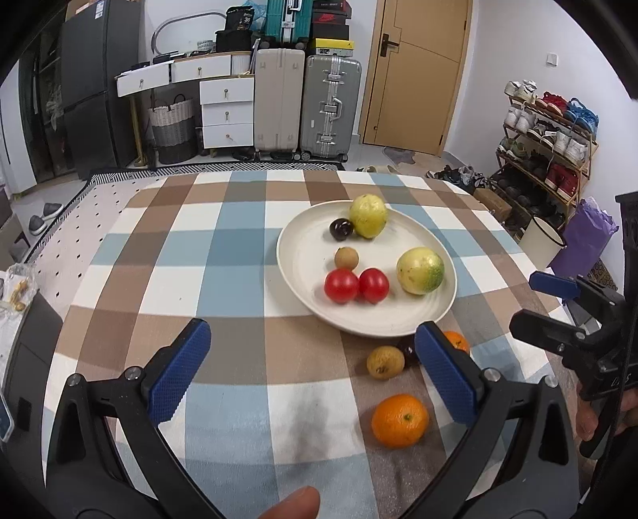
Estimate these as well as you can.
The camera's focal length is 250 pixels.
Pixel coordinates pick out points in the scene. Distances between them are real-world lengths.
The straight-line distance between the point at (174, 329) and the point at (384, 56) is 98.8in.
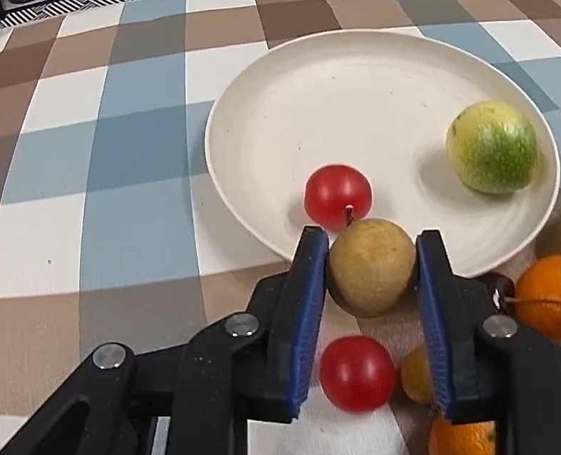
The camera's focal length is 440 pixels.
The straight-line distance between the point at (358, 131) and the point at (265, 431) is 8.2in.
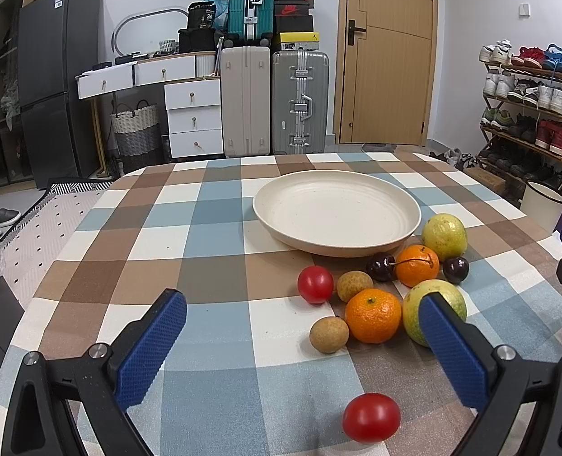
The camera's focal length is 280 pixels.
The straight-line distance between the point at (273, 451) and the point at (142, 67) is 81.8in.
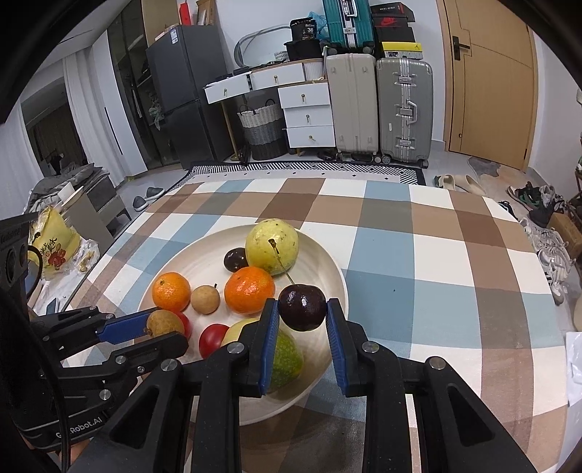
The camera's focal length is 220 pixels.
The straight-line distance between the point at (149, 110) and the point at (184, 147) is 34.3in.
